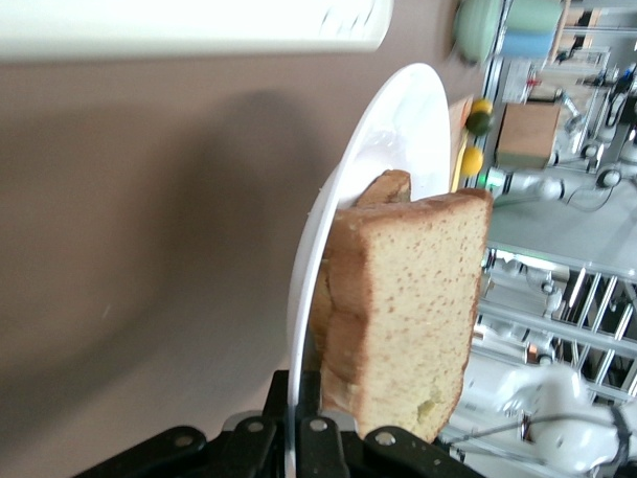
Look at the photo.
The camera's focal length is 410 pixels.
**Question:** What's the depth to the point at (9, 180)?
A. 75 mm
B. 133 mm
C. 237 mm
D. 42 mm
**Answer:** B

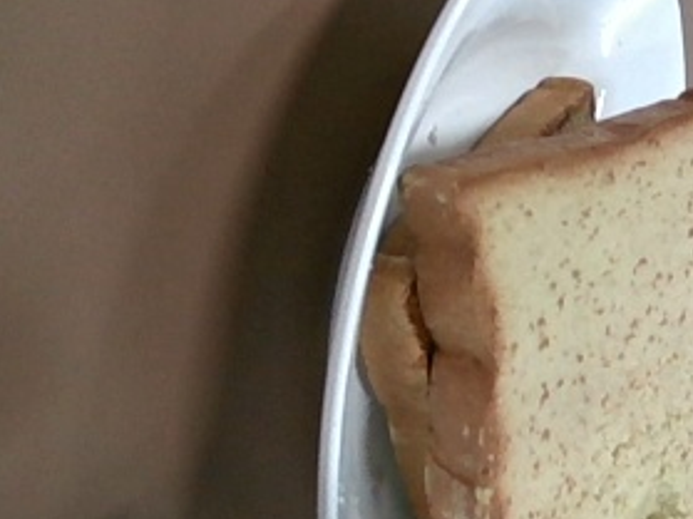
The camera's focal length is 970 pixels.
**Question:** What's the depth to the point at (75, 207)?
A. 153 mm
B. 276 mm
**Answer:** A

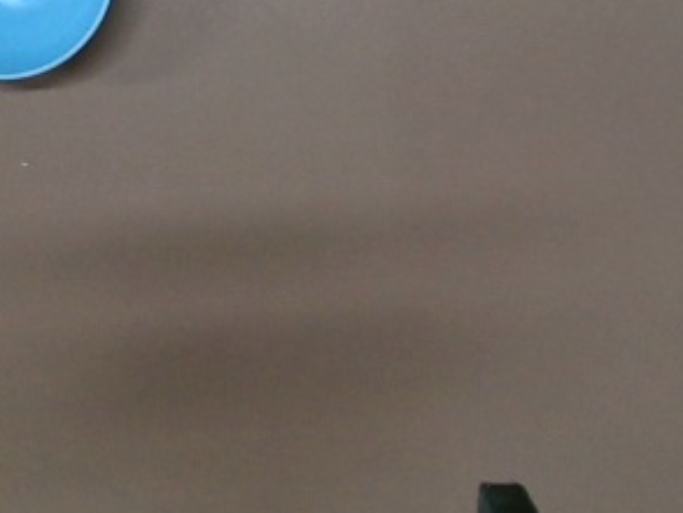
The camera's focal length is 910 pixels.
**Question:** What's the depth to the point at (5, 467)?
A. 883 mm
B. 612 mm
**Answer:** B

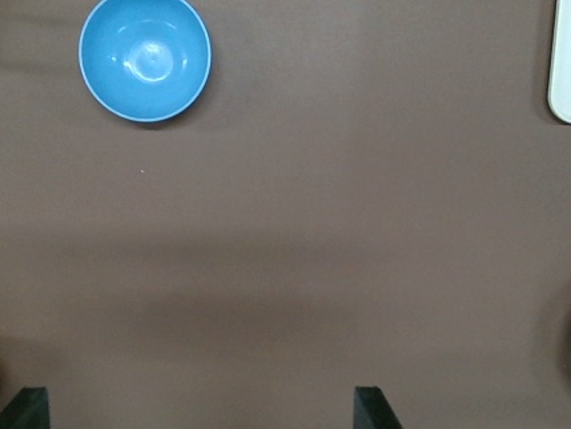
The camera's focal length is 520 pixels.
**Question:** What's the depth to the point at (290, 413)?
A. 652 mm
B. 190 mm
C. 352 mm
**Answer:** A

